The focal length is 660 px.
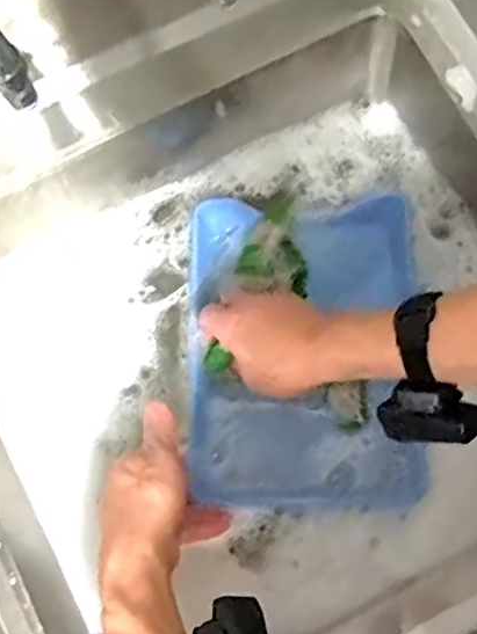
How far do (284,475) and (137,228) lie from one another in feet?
0.888

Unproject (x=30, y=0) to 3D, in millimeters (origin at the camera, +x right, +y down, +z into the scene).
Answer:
(-159, -242, 575)

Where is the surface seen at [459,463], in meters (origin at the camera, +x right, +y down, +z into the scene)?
(0.178, 0.118, 0.513)

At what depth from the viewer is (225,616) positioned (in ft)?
1.254

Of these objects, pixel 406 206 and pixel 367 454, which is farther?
pixel 406 206

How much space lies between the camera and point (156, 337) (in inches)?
24.24

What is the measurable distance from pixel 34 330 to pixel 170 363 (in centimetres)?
12.8

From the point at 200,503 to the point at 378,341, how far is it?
0.729 ft

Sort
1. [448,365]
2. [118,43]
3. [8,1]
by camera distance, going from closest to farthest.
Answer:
[448,365] → [8,1] → [118,43]

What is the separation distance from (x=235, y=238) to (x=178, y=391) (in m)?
0.155

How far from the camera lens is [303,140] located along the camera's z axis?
65.6 cm

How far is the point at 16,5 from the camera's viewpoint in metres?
0.570

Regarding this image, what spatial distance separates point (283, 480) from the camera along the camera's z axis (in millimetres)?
559

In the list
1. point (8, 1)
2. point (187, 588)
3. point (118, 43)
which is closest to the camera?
point (187, 588)

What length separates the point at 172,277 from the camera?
2.072ft

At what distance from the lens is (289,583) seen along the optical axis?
520 millimetres

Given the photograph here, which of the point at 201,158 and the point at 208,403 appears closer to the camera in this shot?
the point at 208,403

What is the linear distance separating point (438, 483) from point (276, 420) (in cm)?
15.0

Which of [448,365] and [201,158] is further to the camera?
[201,158]

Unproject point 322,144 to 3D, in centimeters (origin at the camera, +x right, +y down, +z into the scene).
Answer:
(8.1, -16.2, 65.8)

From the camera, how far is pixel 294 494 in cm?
55.2

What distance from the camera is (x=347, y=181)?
64.4cm

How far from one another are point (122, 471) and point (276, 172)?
32.9 centimetres
